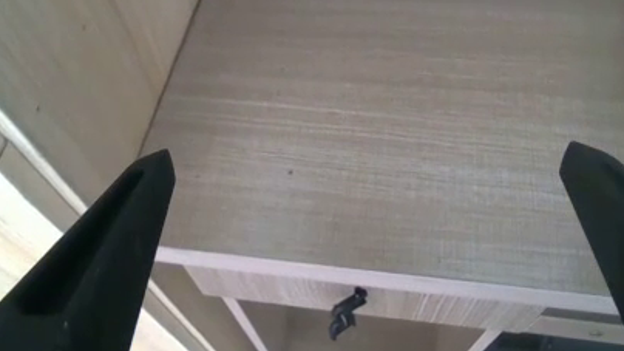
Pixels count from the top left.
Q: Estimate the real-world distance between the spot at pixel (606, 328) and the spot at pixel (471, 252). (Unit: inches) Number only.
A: 6.4
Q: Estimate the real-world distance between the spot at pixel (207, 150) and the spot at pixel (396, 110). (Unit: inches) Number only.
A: 5.5
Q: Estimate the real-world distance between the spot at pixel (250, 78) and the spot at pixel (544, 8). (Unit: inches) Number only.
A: 10.0
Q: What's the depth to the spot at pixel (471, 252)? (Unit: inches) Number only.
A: 12.3
